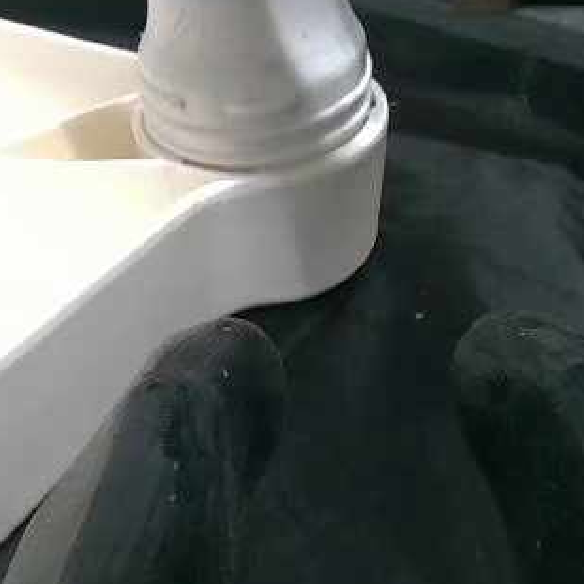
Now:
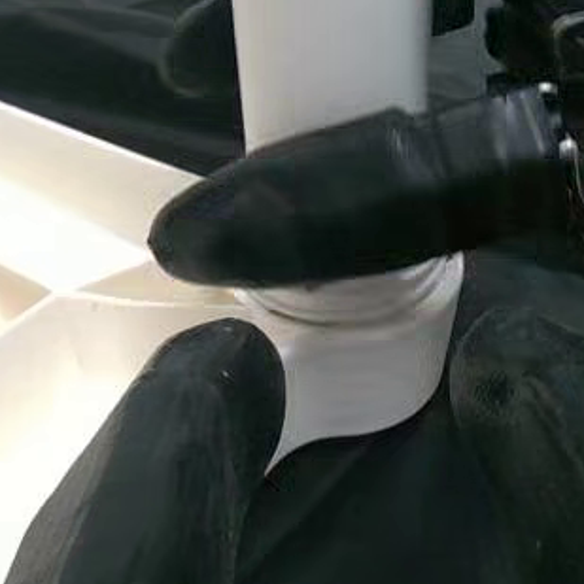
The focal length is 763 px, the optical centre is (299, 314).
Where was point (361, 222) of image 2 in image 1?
moved
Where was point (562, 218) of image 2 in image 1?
moved
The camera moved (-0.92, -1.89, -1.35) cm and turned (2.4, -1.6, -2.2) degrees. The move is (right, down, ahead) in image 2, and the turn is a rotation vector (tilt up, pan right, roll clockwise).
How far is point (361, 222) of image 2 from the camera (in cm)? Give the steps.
In image 1: it moved, so can't triangulate
Depth by eye ≈ 12.1 cm
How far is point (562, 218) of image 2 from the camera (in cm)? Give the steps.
In image 1: it moved, so can't triangulate
Depth by eye ≈ 12.2 cm
